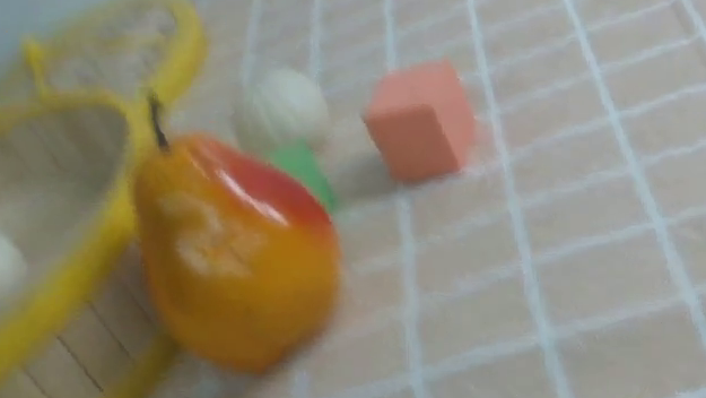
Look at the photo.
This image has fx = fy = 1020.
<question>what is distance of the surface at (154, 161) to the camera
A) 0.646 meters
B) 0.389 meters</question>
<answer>B) 0.389 meters</answer>
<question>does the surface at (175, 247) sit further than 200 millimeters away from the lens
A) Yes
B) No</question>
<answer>A) Yes</answer>
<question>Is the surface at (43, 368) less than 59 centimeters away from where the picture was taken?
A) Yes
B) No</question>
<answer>A) Yes</answer>
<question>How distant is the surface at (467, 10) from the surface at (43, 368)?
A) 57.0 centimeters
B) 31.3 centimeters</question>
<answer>B) 31.3 centimeters</answer>
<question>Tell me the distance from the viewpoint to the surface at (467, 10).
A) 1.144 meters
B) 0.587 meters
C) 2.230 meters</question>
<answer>B) 0.587 meters</answer>
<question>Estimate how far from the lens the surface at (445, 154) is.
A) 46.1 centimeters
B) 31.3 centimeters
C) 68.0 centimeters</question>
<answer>A) 46.1 centimeters</answer>
